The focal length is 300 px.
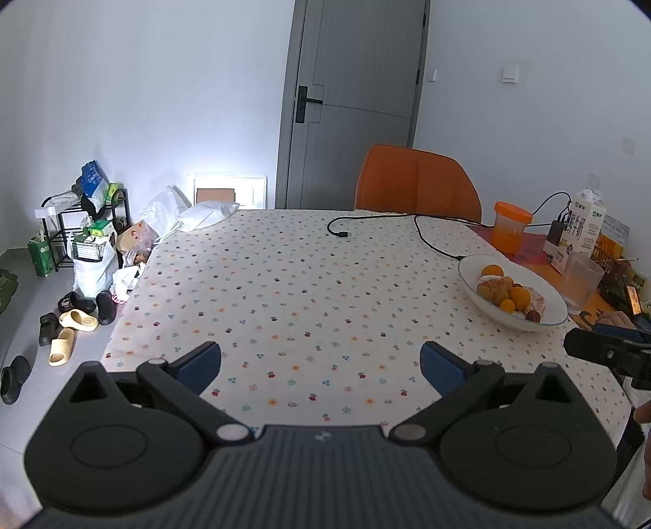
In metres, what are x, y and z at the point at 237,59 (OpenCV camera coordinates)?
(-0.499, -1.249, 1.411)

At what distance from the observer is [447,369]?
11.0 cm

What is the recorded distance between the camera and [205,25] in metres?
1.241

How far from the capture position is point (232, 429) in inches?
2.36

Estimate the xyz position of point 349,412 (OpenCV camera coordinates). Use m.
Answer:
(0.024, 0.127, 0.254)

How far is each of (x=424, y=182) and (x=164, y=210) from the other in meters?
1.377

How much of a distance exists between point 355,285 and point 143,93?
1827 millimetres

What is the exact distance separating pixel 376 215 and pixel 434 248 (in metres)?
0.210

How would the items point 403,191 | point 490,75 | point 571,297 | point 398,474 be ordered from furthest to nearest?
1. point 490,75
2. point 403,191
3. point 571,297
4. point 398,474

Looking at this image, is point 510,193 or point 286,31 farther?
point 286,31

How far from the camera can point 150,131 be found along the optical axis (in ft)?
4.918

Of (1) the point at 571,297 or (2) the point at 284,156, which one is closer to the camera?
(1) the point at 571,297

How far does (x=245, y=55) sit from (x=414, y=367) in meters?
1.848

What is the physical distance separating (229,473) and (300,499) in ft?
0.047

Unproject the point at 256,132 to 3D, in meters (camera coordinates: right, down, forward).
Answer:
(-0.403, -0.852, 1.677)

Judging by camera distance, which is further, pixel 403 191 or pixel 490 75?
pixel 490 75

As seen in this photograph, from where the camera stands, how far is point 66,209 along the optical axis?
4.599 feet

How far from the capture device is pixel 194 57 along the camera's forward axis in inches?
52.60

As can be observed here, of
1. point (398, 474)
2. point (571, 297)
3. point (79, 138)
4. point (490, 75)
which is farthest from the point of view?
point (79, 138)

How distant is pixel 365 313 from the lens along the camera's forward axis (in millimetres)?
391

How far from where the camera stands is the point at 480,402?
72 mm

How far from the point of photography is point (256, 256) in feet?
1.612

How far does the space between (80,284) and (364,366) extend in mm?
1831
